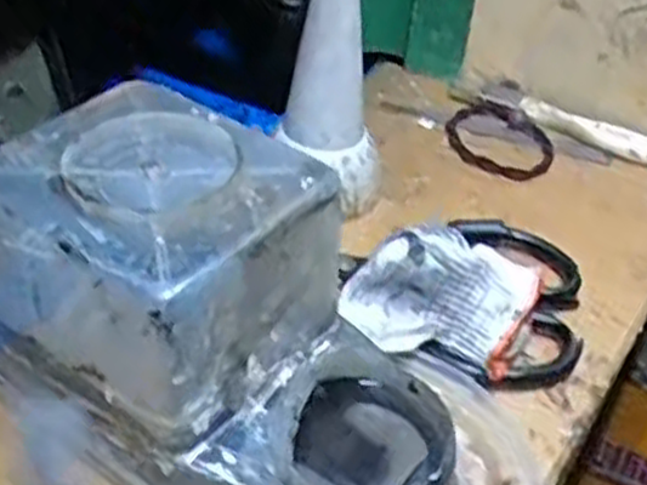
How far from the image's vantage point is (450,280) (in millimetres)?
398

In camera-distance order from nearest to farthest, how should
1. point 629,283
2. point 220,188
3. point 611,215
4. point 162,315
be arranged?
point 162,315 < point 220,188 < point 629,283 < point 611,215

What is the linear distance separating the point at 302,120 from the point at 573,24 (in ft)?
0.627

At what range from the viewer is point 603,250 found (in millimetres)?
493

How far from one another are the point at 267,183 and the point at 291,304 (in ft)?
0.163

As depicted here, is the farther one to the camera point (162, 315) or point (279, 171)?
point (279, 171)

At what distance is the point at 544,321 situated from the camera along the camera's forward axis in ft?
1.453

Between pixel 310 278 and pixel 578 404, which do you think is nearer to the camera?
pixel 310 278

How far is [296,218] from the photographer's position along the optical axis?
328mm

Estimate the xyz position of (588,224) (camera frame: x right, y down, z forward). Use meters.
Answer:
(0.148, -0.010, 0.512)

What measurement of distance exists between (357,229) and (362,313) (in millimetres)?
121

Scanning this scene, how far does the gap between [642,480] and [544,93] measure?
1.752 ft

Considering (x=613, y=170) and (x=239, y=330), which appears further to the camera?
(x=613, y=170)

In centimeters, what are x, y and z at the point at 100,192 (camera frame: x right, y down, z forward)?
(-7.9, -1.8, 33.0)

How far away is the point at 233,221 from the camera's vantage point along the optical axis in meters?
0.319

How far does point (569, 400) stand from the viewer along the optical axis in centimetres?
41.4

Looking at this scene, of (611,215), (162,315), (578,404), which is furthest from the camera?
(611,215)

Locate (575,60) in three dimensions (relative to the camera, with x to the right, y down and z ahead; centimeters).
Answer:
(15.6, -11.3, 56.7)

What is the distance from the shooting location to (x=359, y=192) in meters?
0.493

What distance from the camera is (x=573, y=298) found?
0.456 m

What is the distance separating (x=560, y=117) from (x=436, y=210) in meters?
0.121

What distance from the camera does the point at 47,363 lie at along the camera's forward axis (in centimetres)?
36.3

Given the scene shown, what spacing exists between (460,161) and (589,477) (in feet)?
1.860
